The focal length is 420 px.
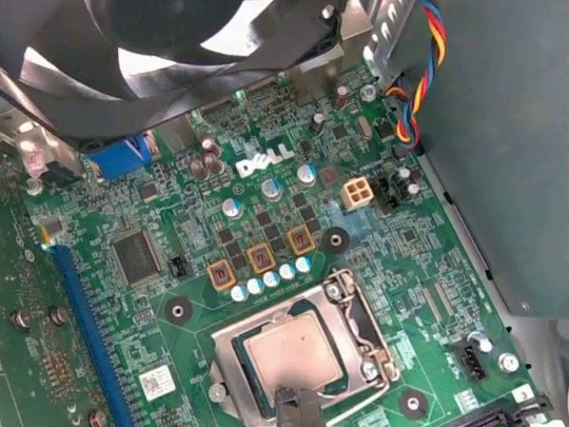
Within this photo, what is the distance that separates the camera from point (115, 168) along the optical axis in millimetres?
182

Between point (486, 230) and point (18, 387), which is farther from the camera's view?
point (486, 230)

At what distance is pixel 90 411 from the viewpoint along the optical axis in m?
0.14

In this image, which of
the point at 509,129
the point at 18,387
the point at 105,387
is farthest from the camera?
the point at 105,387

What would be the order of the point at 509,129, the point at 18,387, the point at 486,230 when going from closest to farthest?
the point at 18,387, the point at 509,129, the point at 486,230

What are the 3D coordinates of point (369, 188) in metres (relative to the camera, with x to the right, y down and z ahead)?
(0.036, -0.011, 0.178)

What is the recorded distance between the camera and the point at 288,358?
0.555 ft

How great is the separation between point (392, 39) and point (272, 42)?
74 millimetres

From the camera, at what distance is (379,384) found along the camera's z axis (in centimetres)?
17.0

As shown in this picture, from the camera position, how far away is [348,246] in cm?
18.5

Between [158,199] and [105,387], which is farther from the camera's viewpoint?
[158,199]

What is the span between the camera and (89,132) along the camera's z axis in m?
0.13

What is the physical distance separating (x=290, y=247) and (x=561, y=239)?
0.327ft

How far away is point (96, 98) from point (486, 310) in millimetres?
173

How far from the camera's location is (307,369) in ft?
0.55

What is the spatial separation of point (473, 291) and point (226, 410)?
0.12 m

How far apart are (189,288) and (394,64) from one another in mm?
137

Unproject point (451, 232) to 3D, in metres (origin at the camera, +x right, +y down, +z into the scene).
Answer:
(0.074, 0.009, 0.188)

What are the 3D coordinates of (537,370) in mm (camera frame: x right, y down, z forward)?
(113, 70, 184)

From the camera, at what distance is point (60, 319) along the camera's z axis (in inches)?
5.93

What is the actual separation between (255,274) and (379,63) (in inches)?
4.58

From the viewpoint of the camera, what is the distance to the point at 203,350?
0.576 feet
